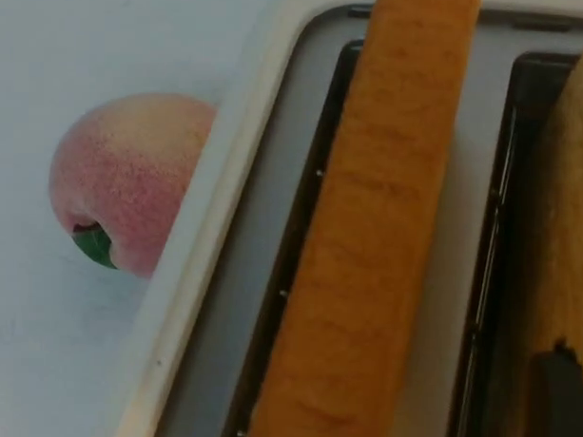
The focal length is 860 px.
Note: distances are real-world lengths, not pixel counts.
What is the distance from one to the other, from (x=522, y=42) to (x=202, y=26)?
29.2cm

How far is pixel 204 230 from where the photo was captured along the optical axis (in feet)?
0.619

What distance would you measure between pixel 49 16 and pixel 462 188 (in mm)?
370

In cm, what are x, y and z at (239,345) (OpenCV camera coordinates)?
(-1.1, 2.6, 17.6)

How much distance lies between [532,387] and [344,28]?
0.132 meters

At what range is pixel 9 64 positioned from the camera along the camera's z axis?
48.0 centimetres

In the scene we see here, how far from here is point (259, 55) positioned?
21.2 cm

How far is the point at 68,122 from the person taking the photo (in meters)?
0.450

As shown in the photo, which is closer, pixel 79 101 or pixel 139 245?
pixel 139 245

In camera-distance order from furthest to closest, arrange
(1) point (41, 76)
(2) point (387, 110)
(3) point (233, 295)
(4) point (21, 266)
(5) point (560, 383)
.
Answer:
(1) point (41, 76) → (4) point (21, 266) → (3) point (233, 295) → (2) point (387, 110) → (5) point (560, 383)

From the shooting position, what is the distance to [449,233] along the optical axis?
0.179 metres

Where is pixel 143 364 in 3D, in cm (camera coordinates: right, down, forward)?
(-3.0, 2.9, 17.6)

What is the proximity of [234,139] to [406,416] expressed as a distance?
0.075 metres

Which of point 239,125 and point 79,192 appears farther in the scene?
point 79,192

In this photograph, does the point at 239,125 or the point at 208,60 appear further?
the point at 208,60

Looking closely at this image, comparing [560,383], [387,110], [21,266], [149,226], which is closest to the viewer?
[560,383]

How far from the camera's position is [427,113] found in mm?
131

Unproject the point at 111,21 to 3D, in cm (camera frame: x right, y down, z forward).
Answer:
(-9.9, -10.9, 48.3)

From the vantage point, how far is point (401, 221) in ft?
0.405

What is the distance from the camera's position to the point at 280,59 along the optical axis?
0.690 ft

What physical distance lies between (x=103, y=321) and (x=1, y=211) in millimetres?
87

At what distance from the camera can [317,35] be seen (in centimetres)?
21.5

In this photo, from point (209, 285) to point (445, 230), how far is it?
0.169 ft
